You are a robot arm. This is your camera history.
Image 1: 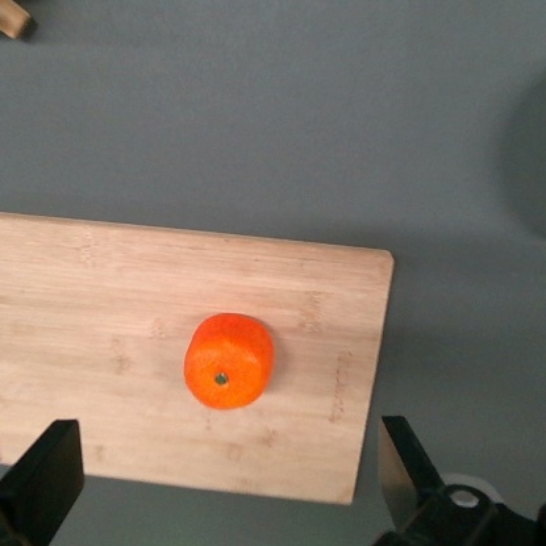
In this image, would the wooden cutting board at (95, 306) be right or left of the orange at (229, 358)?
left
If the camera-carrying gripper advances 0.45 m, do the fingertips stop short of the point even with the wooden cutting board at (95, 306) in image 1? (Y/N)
N
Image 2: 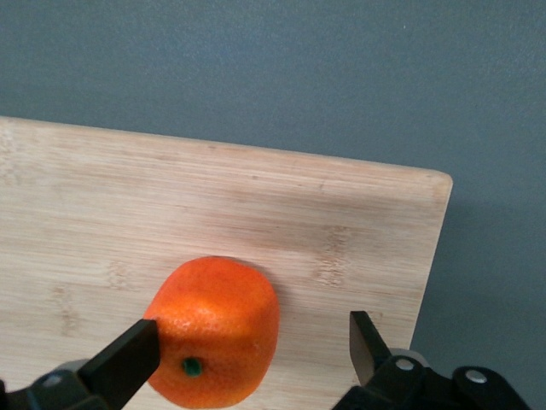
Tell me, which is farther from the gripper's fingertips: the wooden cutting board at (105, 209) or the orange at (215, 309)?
the wooden cutting board
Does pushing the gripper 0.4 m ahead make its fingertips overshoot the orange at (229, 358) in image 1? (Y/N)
Y
